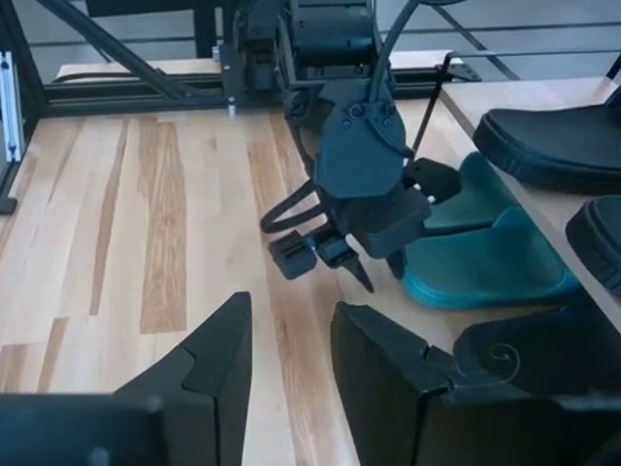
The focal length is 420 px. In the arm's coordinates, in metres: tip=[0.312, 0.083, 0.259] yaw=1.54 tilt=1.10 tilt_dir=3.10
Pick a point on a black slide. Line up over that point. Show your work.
Black slide: at (616, 225)
Going straight down, the gripper lands: below the image
Gap right in the image ~ 0.218 m
Gap up in the image ~ 0.122 m
Image right, in the arm's axes = (cos(yaw), sin(yaw)) = (cos(1.54), sin(1.54)) = (0.031, 1.000)
Image up, in the arm's axes = (-sin(yaw), cos(yaw)) = (-1.000, 0.031)
Move = gap right * image right + gap up * image up = 0.218 * (0.031, 1.000) + 0.122 * (-1.000, 0.031) = (-0.115, 0.222) m
Goal = tip + move = (0.312, 0.083) + (-0.115, 0.222) = (0.197, 0.305) m
Length of the move = sqrt((-0.115)**2 + 0.222**2) = 0.250 m
Already lined up (within 0.02 m)? 0.250 >= 0.02, so no
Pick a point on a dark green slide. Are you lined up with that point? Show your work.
Dark green slide: at (489, 267)
Going straight down, the gripper lands: below the image
Gap right in the image ~ 0.242 m
Gap up in the image ~ 0.212 m
Image right, in the arm's axes = (cos(yaw), sin(yaw)) = (cos(1.54), sin(1.54)) = (0.031, 1.000)
Image up, in the arm's axes = (-sin(yaw), cos(yaw)) = (-1.000, 0.031)
Move = gap right * image right + gap up * image up = 0.242 * (0.031, 1.000) + 0.212 * (-1.000, 0.031) = (-0.204, 0.249) m
Goal = tip + move = (0.312, 0.083) + (-0.204, 0.249) = (0.108, 0.332) m
Length of the move = sqrt((-0.204)**2 + 0.249**2) = 0.322 m
Lined up (within 0.02 m)? 0.322 >= 0.02, so no
